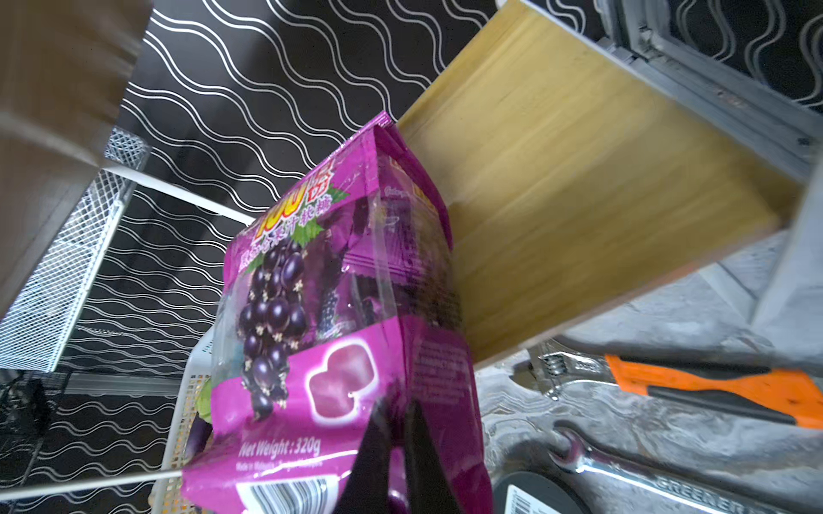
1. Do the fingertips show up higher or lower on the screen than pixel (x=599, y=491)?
In the camera image, the fingertips appear higher than pixel (x=599, y=491).
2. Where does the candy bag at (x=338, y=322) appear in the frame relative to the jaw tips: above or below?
The candy bag at (x=338, y=322) appears above the jaw tips in the frame.
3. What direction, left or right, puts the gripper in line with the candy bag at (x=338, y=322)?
Left, I think.
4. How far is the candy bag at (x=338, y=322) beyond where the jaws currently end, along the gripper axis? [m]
0.022 m forward.
